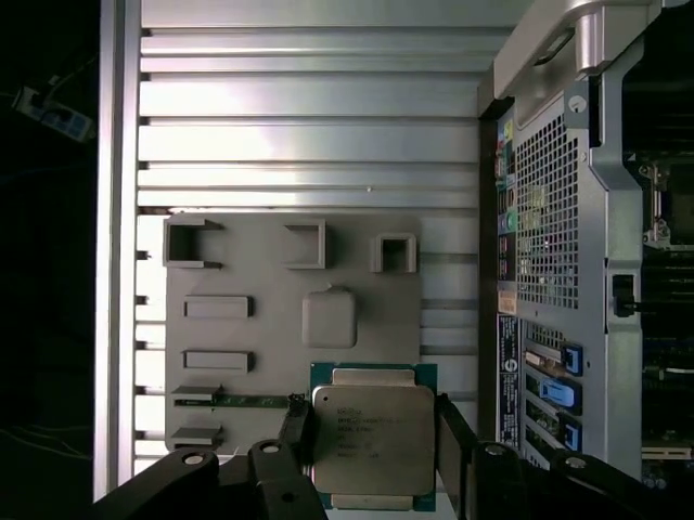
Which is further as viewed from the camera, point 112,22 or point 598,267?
point 112,22

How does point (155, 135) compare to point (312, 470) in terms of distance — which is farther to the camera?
point (155, 135)

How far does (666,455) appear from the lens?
1.098 ft

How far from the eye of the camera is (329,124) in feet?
1.225

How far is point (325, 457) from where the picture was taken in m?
0.149

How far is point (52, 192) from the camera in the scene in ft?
3.958

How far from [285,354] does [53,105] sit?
1266mm

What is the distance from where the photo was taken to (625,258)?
0.199 metres

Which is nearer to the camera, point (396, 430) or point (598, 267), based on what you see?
point (396, 430)

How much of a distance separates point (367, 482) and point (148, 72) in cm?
38.7

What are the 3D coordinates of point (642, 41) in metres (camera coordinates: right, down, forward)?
(0.151, -0.115, 0.215)

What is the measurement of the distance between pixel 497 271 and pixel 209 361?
249mm

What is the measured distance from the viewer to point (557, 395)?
23.4cm

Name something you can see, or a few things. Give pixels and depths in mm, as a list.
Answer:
- small square silver-faced cpu (373, 439): 148 mm
- grey plastic fixture plate (270, 348): 367 mm

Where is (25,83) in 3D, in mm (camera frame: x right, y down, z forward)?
(-911, -527, 1212)

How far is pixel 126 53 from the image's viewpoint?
380mm

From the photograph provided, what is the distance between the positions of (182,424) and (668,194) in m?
0.447

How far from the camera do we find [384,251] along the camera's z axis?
354 millimetres
